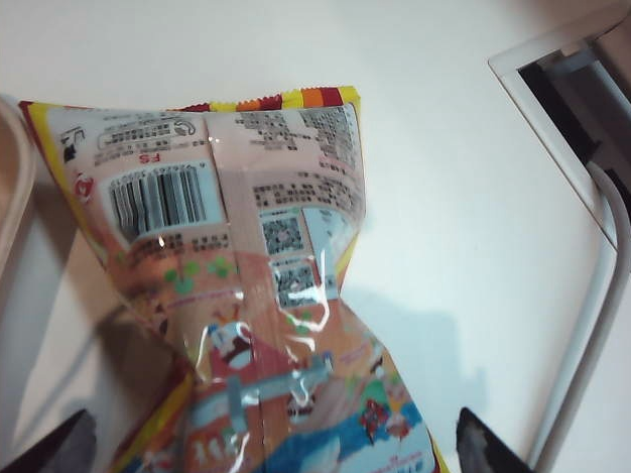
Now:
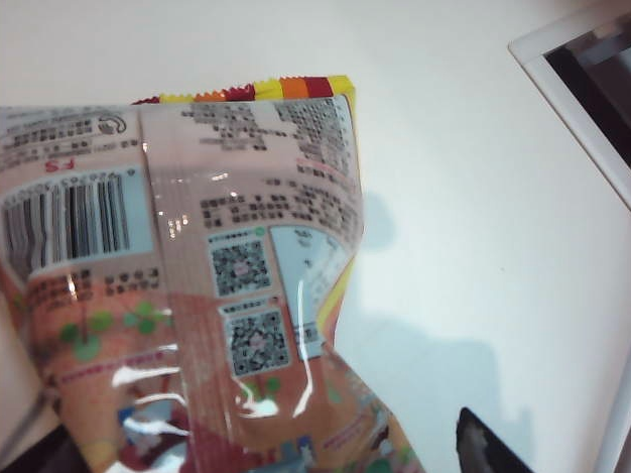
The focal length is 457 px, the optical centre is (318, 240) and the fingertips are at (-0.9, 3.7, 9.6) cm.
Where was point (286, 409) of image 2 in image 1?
[315, 333]
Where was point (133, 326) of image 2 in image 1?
[213, 272]
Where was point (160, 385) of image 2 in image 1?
[233, 312]
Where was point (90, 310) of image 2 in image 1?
[183, 261]
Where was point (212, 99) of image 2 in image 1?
[250, 107]
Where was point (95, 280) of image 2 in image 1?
[185, 241]
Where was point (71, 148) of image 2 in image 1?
[156, 145]
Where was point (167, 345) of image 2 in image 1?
[236, 286]
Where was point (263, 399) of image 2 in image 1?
[300, 325]
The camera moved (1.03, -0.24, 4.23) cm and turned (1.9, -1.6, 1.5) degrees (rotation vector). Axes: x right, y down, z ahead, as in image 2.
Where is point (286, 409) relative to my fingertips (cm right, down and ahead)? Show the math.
Same point in image 1: (315, 333)
Lens distortion: small
Without the rotation = (315, 333) rotated by (-1.9, 1.6, -1.5) degrees = (330, 349)
Disparity in y = 349 - 409 = -60 px
Pixels from centre = 349 - 240 = 109 px
Depth = (focal length * move down - pixels from centre * move ahead) / disparity = (457 * (-0.24) - 109 * 4.23) / (-60) = (-109.68 - 461.07) / (-60) = -570.75 / (-60) = 9.5 cm
Right of the camera = (x - centre x) * depth / focal length = (286 - 318) * 9.5 / 457 = -0.7 cm
Down from the camera = (y - centre y) * depth / focal length = (409 - 240) * 9.5 / 457 = 3.5 cm
Offset = (right, down, depth) - fingertips = (-0.7, 3.5, 9.5) - (-0.9, 3.7, 9.6) = (0.2, -0.2, -0.1) cm
Between the fingers? yes
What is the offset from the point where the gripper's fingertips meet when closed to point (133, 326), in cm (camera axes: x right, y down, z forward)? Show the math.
Same point in image 1: (213, 272)
Lens distortion: small
Without the rotation = (213, 272) rotated by (-1.9, 1.6, -1.5) degrees = (227, 290)
Disparity in x = 227 - 133 = 94 px
Pixels from centre = 227 - 318 = -91 px
Depth = (focal length * move right - pixels from centre * move ahead) / disparity = (457 * 1.03 - (-91) * 4.23) / 94 = (470.71 - (-384.93)) / 94 = 855.64 / 94 = 9.1 cm
Right of the camera = (x - centre x) * depth / focal length = (133 - 318) * 9.1 / 457 = -3.7 cm
Down from the camera = (y - centre y) * depth / focal length = (326 - 240) * 9.1 / 457 = 1.7 cm
Offset = (right, down, depth) - fingertips = (-3.7, 1.7, 9.1) - (-0.9, 3.7, 9.6) = (-2.8, -2.0, -0.5) cm
Between the fingers? no
